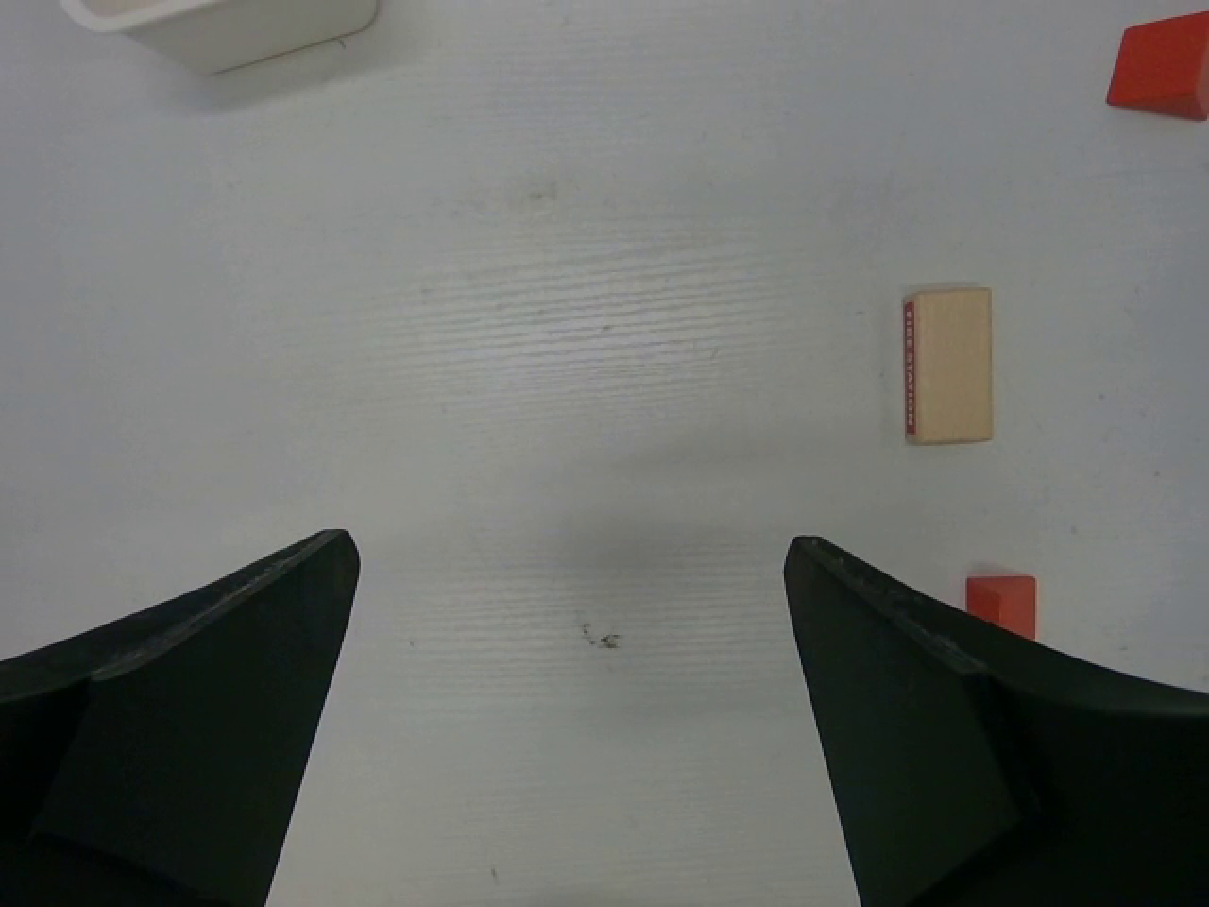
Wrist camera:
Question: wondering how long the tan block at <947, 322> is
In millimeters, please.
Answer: Around 59 mm long.

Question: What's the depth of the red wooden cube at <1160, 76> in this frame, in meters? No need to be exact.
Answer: 0.27 m from the camera.

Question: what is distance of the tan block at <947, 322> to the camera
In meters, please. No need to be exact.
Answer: Looks like 0.28 m.

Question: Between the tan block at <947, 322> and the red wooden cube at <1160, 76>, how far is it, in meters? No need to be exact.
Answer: Somewhere around 0.12 m.

